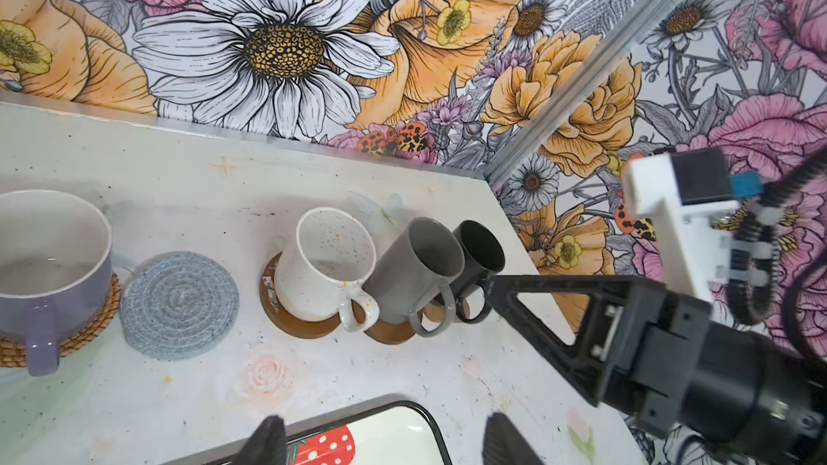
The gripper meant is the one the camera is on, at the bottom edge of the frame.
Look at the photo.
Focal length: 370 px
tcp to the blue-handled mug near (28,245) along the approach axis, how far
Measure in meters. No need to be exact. 0.21
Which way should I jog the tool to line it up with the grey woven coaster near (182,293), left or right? left
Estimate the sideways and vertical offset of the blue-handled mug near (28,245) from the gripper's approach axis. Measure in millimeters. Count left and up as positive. [293, -62]
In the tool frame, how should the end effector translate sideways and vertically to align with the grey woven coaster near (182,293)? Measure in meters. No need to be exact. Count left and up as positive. [0.20, -0.14]
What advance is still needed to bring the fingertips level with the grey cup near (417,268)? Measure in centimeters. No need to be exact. 28
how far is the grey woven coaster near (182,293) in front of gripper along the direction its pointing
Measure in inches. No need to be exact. 10
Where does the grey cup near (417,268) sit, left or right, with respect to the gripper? right
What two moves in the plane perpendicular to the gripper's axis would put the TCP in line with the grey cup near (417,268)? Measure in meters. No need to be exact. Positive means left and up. [-0.04, -0.13]
